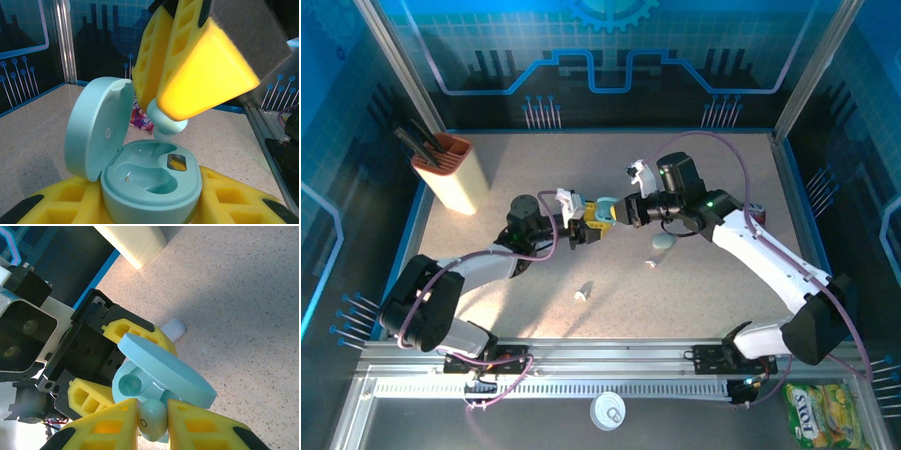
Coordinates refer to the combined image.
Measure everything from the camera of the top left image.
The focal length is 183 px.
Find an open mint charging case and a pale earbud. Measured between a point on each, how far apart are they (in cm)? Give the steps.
Open mint charging case: at (149, 186), depth: about 6.8 cm
Pale earbud: at (166, 125), depth: about 8.1 cm
Gap in the image plane: about 2.3 cm
Depth gap = 8.1 - 6.8 = 1.3 cm
Total distance = sqrt(gap in the image plane^2 + depth gap^2) = sqrt(2.3^2 + 1.3^2) = 2.6 cm
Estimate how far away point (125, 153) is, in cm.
8.2
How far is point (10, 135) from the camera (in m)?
0.440
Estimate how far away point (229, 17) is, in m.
0.066
